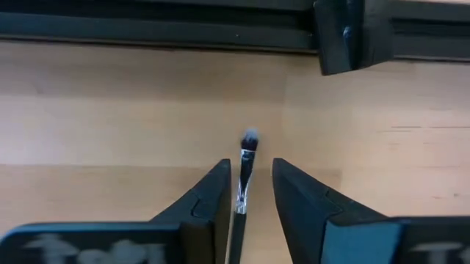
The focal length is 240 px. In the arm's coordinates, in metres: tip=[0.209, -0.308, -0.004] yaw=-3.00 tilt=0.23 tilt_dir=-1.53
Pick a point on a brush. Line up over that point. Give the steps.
Brush: at (250, 138)
Spot straight below the gripper: (255, 169)
Gap right in the picture ≈ -0.002 m
Gap up in the picture ≈ 0.015 m
Picture right, in the arm's axes = (cos(yaw), sin(yaw)) = (cos(-3.00), sin(-3.00)) = (-0.990, -0.141)
Picture up, in the arm's axes = (-sin(yaw), cos(yaw)) = (0.141, -0.990)
Move = gap right × picture right + gap up × picture up = -0.002 × (-0.990, -0.141) + 0.015 × (0.141, -0.990) = (0.004, -0.015) m
Goal = tip + move = (0.209, -0.308) + (0.004, -0.015) = (0.213, -0.323) m
Distance to move = √(0.004² + (-0.015)²) = 0.016 m
Lined up to begin with (within 0.02 m)? 0.016 < 0.02, so yes
